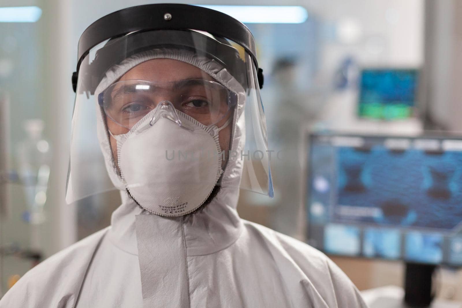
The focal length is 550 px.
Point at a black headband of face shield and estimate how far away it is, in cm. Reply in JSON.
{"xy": [159, 40], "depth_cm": 68.1}
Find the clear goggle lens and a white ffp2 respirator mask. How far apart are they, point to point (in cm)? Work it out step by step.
Clear goggle lens: pixel (177, 93), depth ≈ 69.1 cm
White ffp2 respirator mask: pixel (169, 163), depth ≈ 67.2 cm
Difference across the image ≈ 8.7 cm
Depth difference = 69.1 − 67.2 = 1.9 cm
Total distance = √(difference across the image² + depth difference²) = √(8.7² + 1.9²) = 8.9 cm
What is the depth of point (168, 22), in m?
0.662
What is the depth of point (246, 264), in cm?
73.7
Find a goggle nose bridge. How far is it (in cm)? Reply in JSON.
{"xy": [165, 113], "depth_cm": 67.7}
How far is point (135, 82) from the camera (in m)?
0.689
